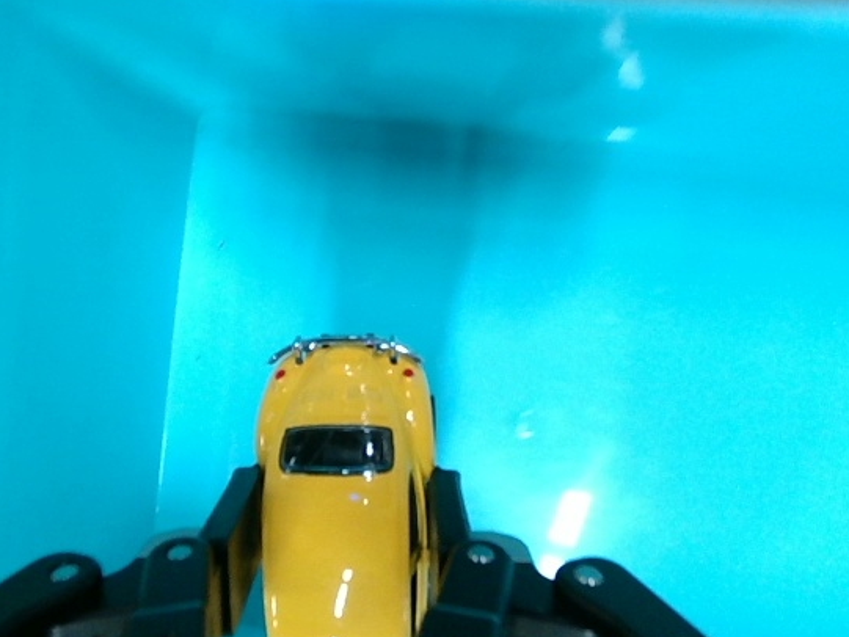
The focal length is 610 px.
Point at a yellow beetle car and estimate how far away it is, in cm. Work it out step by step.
Location: (346, 424)
Edges: (262, 497), (424, 497)
Size in the image = 424 - 262 = 162 px
Actual size: about 3.8 cm
Depth = focal length * actual size / size in the image = 610 * 3.8 / 162 = 14.3 cm
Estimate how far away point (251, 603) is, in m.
0.24
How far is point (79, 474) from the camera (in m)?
0.21
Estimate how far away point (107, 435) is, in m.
0.22
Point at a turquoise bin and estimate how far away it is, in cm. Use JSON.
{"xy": [608, 196], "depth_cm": 22.2}
